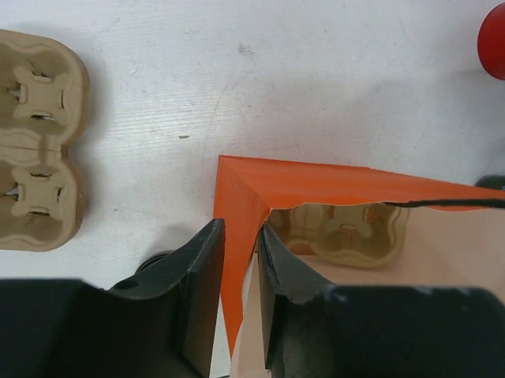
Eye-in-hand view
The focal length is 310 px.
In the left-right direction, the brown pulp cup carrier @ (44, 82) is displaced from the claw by 21.8 cm to the left.
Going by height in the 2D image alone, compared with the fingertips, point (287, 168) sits higher.
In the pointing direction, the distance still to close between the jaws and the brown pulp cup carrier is 21.3 cm.
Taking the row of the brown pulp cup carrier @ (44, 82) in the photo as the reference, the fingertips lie below it.
